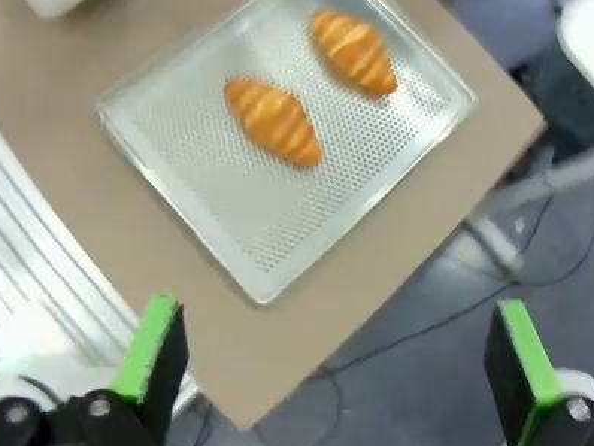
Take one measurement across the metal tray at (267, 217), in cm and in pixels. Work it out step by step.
True size ≈ 30.4 cm
Edges: (214, 28), (371, 206)
Apparent size = √((371 − 214)² + (206 − 28)²) = 237 px
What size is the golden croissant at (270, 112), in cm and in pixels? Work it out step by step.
True size ≈ 11.5 cm
Edges: (252, 80), (299, 165)
Apparent size = √((299 − 252)² + (165 − 80)²) = 97 px
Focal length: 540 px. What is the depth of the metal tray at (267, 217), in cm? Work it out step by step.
Distance = focal length × true size / apparent size = 540 × 30.4 / 237 = 69.3 cm
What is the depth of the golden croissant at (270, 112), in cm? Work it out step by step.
Distance = focal length × true size / apparent size = 540 × 11.5 / 97 = 64.0 cm
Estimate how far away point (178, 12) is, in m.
0.671
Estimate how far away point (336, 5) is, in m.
0.738
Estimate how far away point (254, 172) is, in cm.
64.1
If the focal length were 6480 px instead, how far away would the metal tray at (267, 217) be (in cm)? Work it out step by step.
Distance = focal length × true size / apparent size = 6480 × 30.4 / 237 = 831.2 cm
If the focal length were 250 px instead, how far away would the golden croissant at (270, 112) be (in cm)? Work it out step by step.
Distance = focal length × true size / apparent size = 250 × 11.5 / 97 = 29.6 cm
